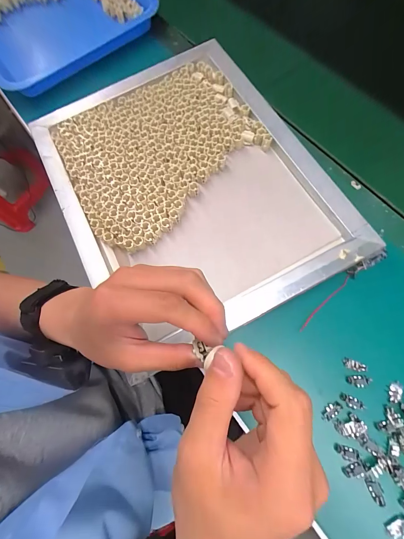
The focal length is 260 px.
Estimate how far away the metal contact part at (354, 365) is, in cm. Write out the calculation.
Edges: (342, 362), (367, 369)
True size ≈ 3.1 cm
Apparent size = √((367 − 342)² + (369 − 362)²) = 26 px
Depth = focal length × true size / apparent size = 260 × 3.1 / 26 = 31.0 cm
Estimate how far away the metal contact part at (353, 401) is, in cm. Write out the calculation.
Edges: (339, 396), (364, 407)
True size ≈ 3.2 cm
Apparent size = √((364 − 339)² + (407 − 396)²) = 27 px
Depth = focal length × true size / apparent size = 260 × 3.2 / 27 = 30.8 cm
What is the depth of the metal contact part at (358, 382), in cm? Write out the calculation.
Edges: (346, 381), (370, 381)
True size ≈ 2.9 cm
Apparent size = 370 − 346 = 24 px
Depth = focal length × true size / apparent size = 260 × 2.9 / 24 = 31.4 cm
